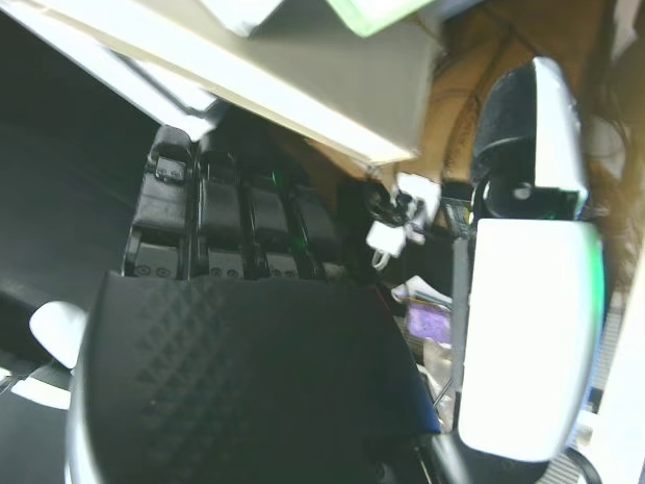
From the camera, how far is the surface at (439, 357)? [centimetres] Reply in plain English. 116.9 centimeters.
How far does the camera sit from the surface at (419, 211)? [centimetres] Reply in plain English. It's 71.3 centimeters away.
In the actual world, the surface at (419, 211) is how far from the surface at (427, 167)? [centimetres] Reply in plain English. Roughly 9.5 centimeters in a straight line.
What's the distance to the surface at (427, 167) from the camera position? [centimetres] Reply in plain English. About 66.3 centimeters from the camera.
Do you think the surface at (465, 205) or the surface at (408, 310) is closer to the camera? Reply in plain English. Going with the surface at (465, 205).
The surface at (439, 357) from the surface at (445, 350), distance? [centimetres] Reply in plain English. Roughly 4.4 centimeters in a straight line.
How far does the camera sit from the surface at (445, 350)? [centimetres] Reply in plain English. It's about 114.4 centimeters away.
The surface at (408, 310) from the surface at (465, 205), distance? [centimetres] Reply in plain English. Somewhere around 53.3 centimeters.
